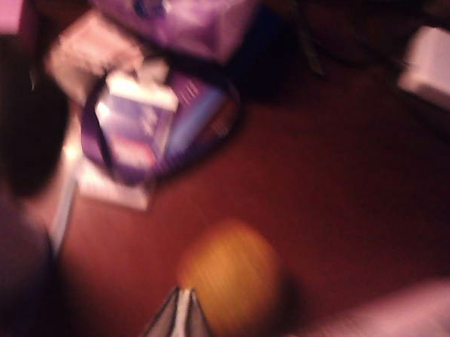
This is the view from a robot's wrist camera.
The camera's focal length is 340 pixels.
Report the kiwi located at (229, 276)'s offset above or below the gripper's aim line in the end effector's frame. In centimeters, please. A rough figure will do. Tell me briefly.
It's 10 cm down in the gripper's frame.

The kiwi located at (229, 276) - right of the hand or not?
Yep

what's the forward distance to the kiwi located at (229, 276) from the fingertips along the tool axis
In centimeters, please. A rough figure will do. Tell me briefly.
9 cm.

